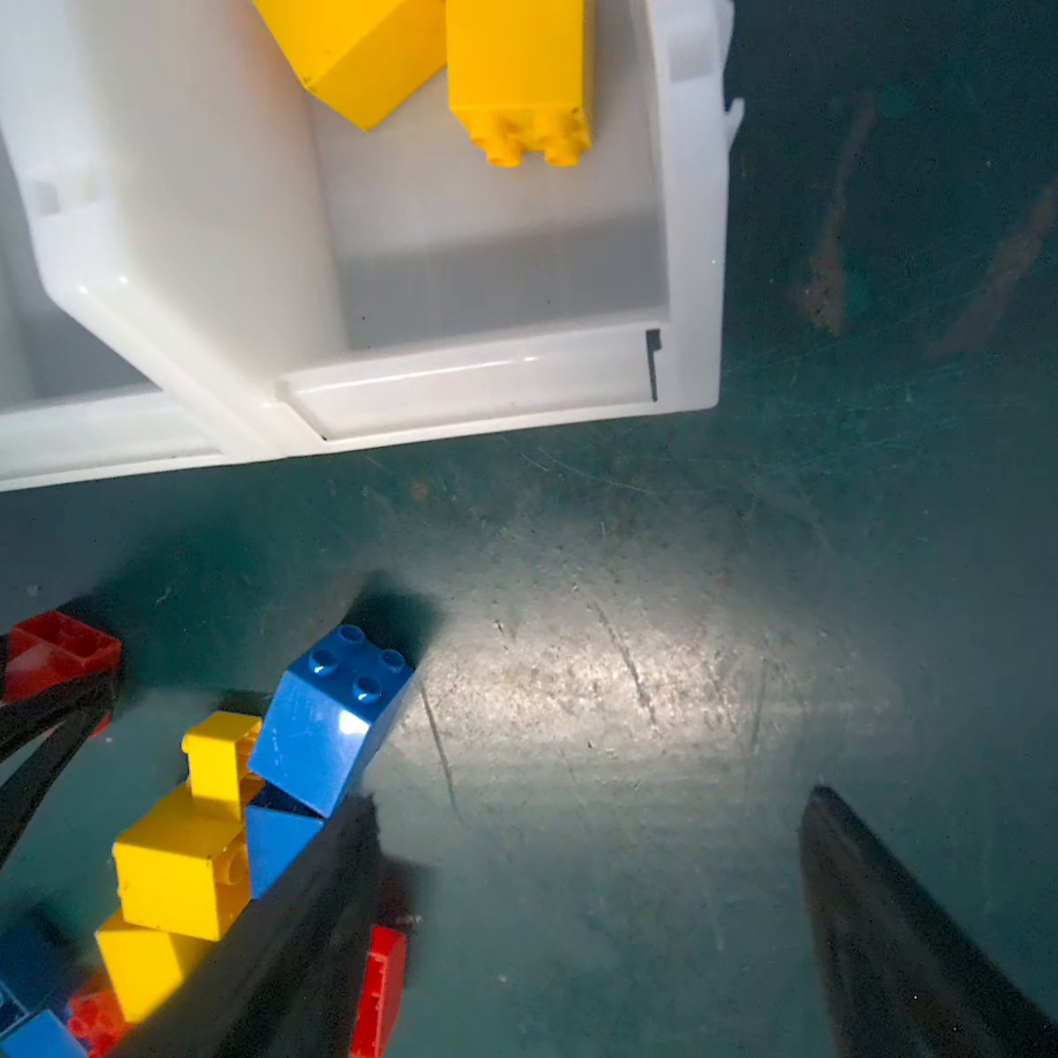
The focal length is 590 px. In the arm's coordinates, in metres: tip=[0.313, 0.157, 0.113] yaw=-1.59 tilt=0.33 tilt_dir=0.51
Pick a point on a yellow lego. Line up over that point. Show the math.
Yellow lego: at (522, 49)
Spot straight below the gripper: (620, 597)
Gap right in the picture ≈ -0.022 m
Gap up in the picture ≈ 0.136 m
Picture right, in the arm's axes = (cos(yaw), sin(yaw)) = (cos(-1.59), sin(-1.59)) = (-0.019, -1.000)
Picture up, in the arm's axes = (-sin(yaw), cos(yaw)) = (1.000, -0.019)
Move = gap right · picture right + gap up · picture up = -0.022 · (-0.019, -1.000) + 0.136 · (1.000, -0.019) = (0.136, 0.019) m
Target = tip + move = (0.313, 0.157) + (0.136, 0.019) = (0.449, 0.176) m
Length of the move = √(0.136² + 0.019²) = 0.137 m
Lined up before the move (within 0.02 m)? 0.137 ≥ 0.02, so no
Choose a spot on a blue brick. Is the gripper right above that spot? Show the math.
Blue brick: at (281, 824)
Spot straight below the gripper: (620, 597)
Gap right in the picture ≈ -0.119 m
Gap up in the picture ≈ -0.082 m
Picture right, in the arm's axes = (cos(yaw), sin(yaw)) = (cos(-1.59), sin(-1.59)) = (-0.019, -1.000)
Picture up, in the arm's axes = (-sin(yaw), cos(yaw)) = (1.000, -0.019)
Move = gap right · picture right + gap up · picture up = -0.119 · (-0.019, -1.000) + (-0.082) · (1.000, -0.019) = (-0.080, 0.121) m
Target = tip + move = (0.313, 0.157) + (-0.080, 0.121) = (0.233, 0.278) m
Length of the move = √((-0.080)² + 0.121²) = 0.145 m
Lined up (within 0.02 m)? 0.145 ≥ 0.02, so no
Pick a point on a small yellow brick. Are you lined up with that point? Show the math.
Small yellow brick: at (152, 960)
Spot straight below the gripper: (620, 597)
Gap right in the picture ≈ -0.167 m
Gap up in the picture ≈ -0.130 m
Picture right, in the arm's axes = (cos(yaw), sin(yaw)) = (cos(-1.59), sin(-1.59)) = (-0.019, -1.000)
Picture up, in the arm's axes = (-sin(yaw), cos(yaw)) = (1.000, -0.019)
Move = gap right · picture right + gap up · picture up = -0.167 · (-0.019, -1.000) + (-0.130) · (1.000, -0.019) = (-0.127, 0.169) m
Target = tip + move = (0.313, 0.157) + (-0.127, 0.169) = (0.186, 0.326) m
Length of the move = √((-0.127)² + 0.169²) = 0.211 m
Lined up (within 0.02 m)? 0.211 ≥ 0.02, so no
